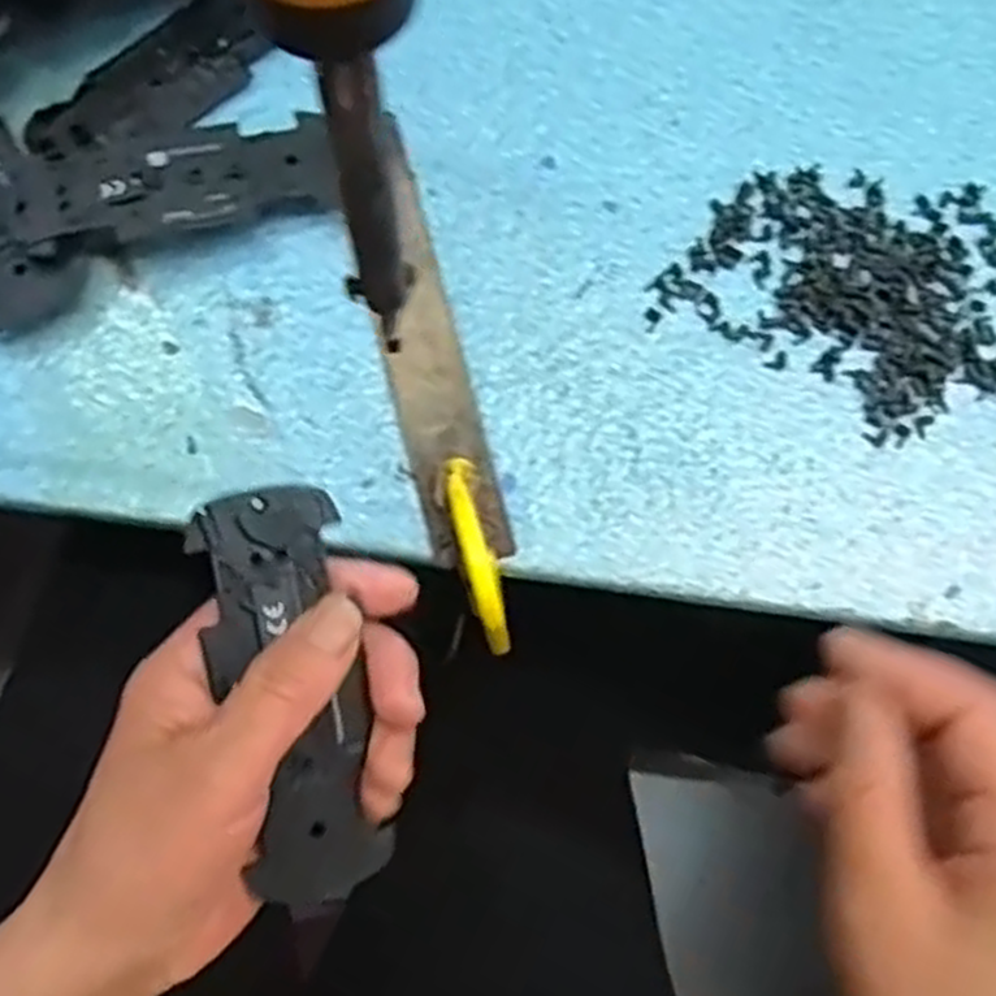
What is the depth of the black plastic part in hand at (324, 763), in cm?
31.2
